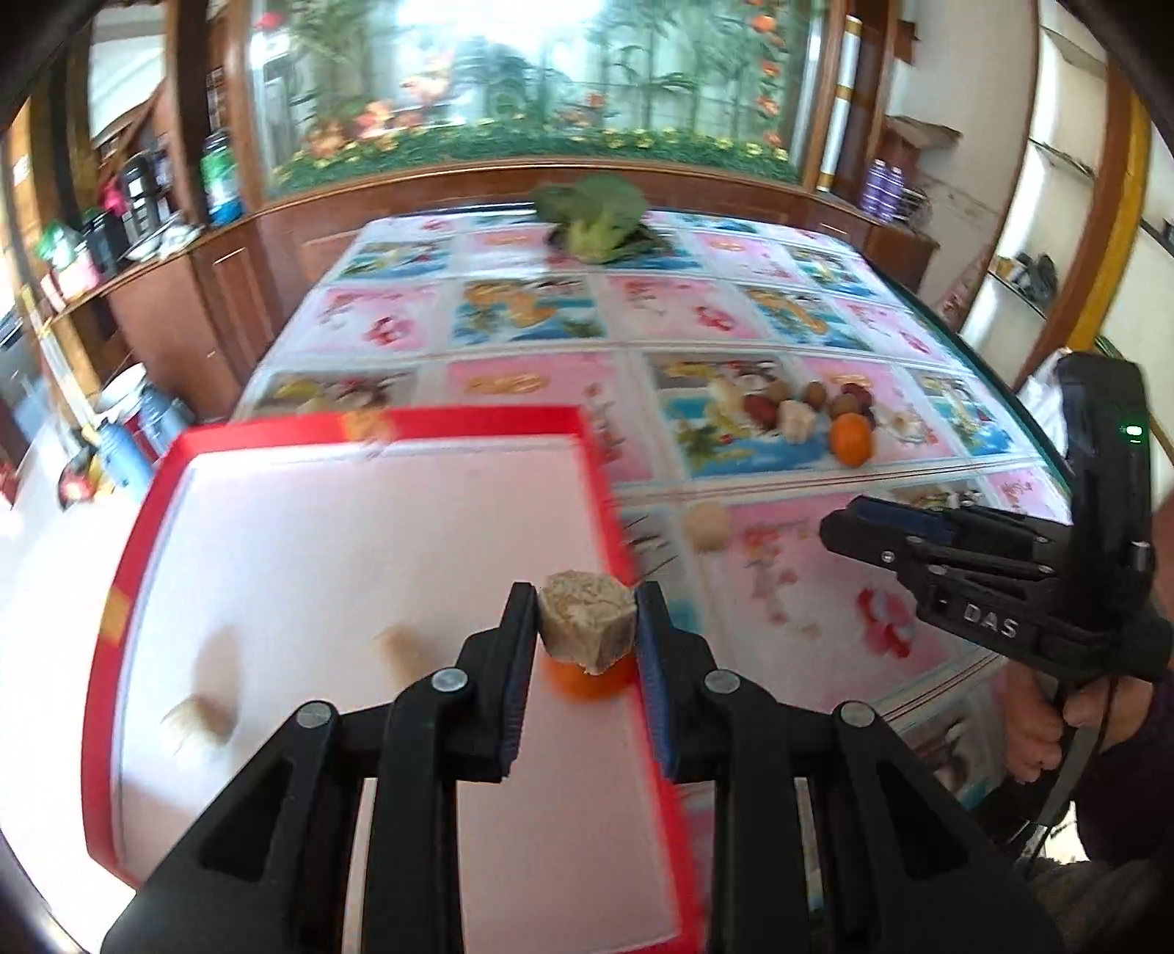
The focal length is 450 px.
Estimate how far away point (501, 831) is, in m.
0.121
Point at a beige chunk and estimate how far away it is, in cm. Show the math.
Position in the image: (588, 610)
Endpoints: (587, 572), (587, 671)
Span in the image = 671 − 572 = 99 px
Actual span ≈ 2.6 cm
Depth = focal length × actual span ÷ span in the image = 450 × 2.6 ÷ 99 = 11.8 cm
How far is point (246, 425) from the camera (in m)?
0.204
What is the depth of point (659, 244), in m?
0.426
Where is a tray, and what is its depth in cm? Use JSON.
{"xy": [279, 541], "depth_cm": 18.6}
